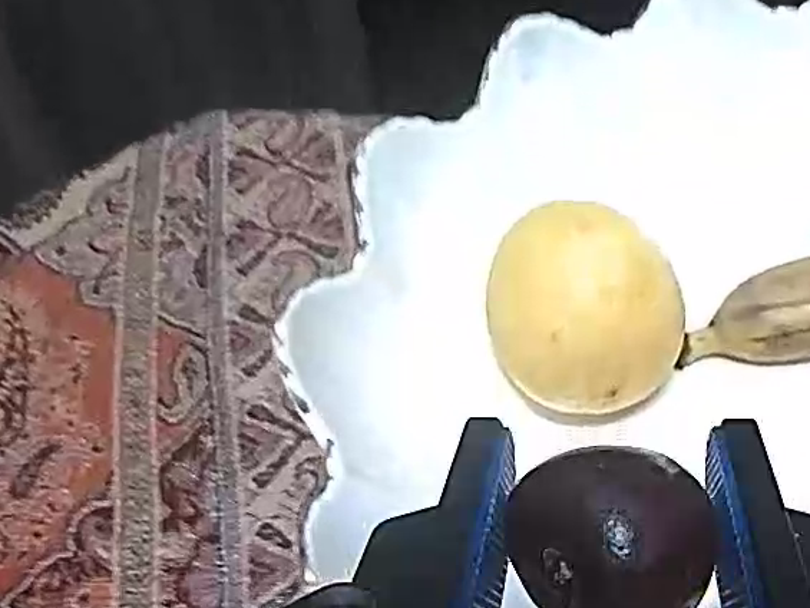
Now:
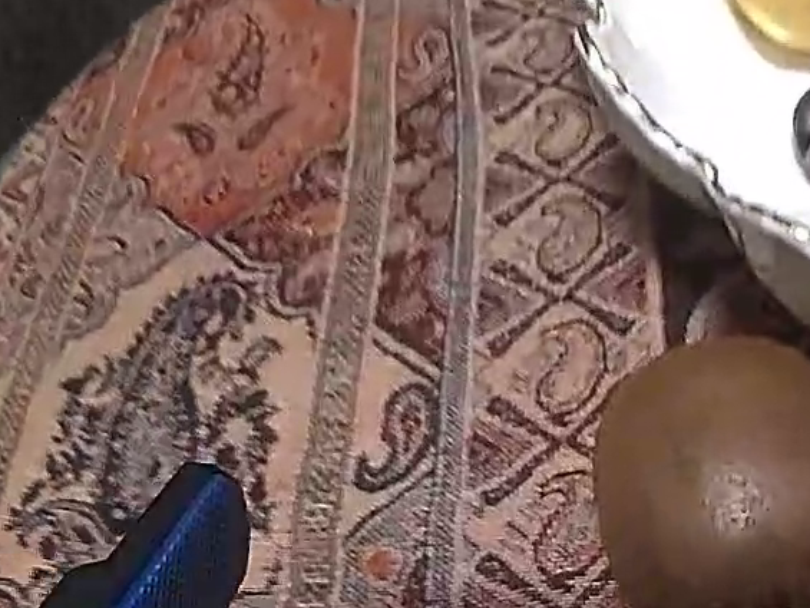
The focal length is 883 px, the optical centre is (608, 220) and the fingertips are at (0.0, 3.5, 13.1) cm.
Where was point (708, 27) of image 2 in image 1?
[468, 390]
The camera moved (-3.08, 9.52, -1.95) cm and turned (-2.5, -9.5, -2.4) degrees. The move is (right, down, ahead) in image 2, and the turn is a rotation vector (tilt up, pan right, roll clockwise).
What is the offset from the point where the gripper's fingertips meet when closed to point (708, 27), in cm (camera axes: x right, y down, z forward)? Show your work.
Match in image 1: (468, 390)
Lens distortion: small
Corrected for the turn = (468, 390) rotated by (2.5, 9.5, 2.4) degrees = (610, 346)
Shift in y = 346 - 27 = 319 px
Pixels from centre = 346 - 220 = 126 px
Depth = (focal length × move down - pixels from centre × move ahead) / shift = (883 × 9.52 - 126 × (-1.95)) / 319 = (8406.16 - (-245.7)) / 319 = 8651.86 / 319 = 27.1 cm
Right of the camera ≈ 3.2 cm
Down from the camera ≈ -6.0 cm
Offset = (right, down, depth) - fingertips = (3.2, -6.0, 27.1) - (0.0, 3.5, 13.1) = (3.2, -9.5, 14.0) cm
If I closed now, would that point be between the fingertips? no
